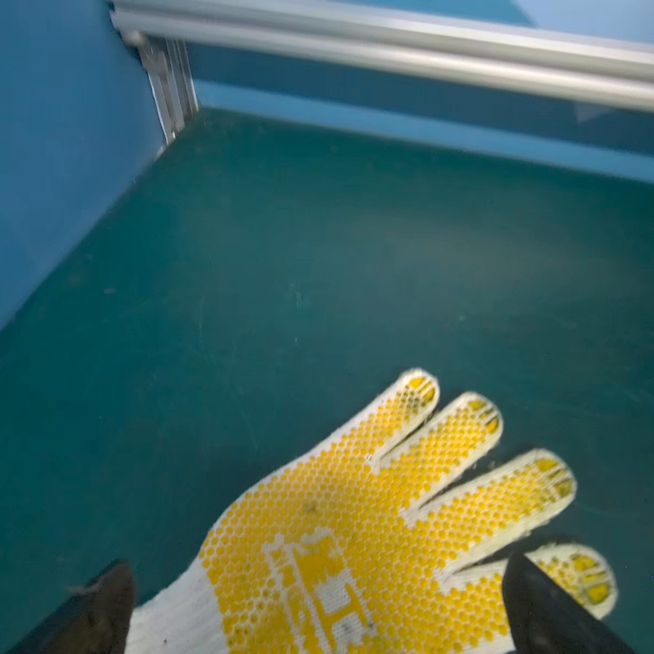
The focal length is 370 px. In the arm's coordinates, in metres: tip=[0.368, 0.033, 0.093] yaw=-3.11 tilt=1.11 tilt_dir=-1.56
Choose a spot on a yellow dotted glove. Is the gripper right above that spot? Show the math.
Yellow dotted glove: at (334, 564)
Going straight down, the gripper lands at: (310, 596)
Offset right in the picture ≈ 0.010 m
Offset up in the picture ≈ 0.012 m
Picture right, in the arm's axes = (cos(yaw), sin(yaw)) = (cos(-3.11), sin(-3.11)) = (-1.000, -0.032)
Picture up, in the arm's axes = (-sin(yaw), cos(yaw)) = (0.032, -1.000)
Move = offset right * picture right + offset up * picture up = 0.010 * (-1.000, -0.032) + 0.012 * (0.032, -1.000) = (-0.010, -0.012) m
Target = tip + move = (0.368, 0.033) + (-0.010, -0.012) = (0.358, 0.021) m
Distance to move = sqrt((-0.010)^2 + (-0.012)^2) = 0.016 m
Lined up (within 0.02 m)? 0.016 < 0.02, so yes
